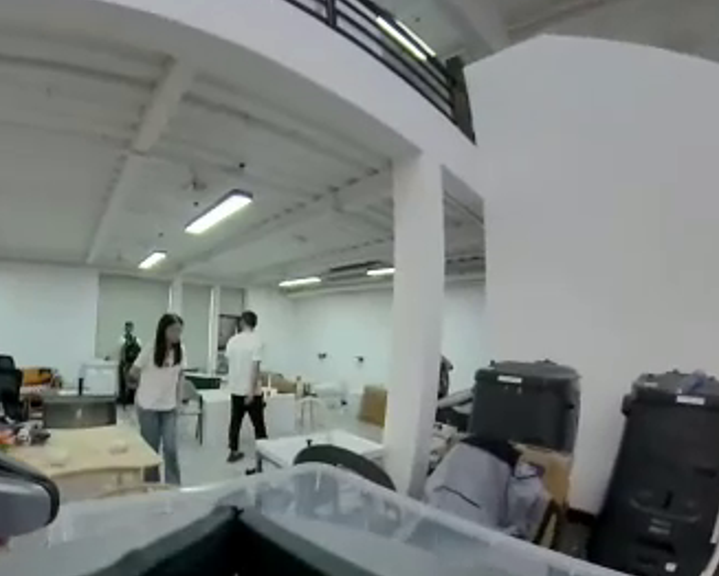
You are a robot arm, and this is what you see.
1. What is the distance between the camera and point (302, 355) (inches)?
Point (302, 355) is at a depth of 213.7 in.
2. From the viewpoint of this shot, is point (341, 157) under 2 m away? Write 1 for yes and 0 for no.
0
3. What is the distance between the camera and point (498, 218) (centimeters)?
In this image, the depth of point (498, 218) is roughly 284.8 cm.
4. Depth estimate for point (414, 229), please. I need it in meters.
From where the picture was taken, point (414, 229) is about 2.250 m away.
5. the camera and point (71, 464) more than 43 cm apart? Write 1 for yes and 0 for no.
1
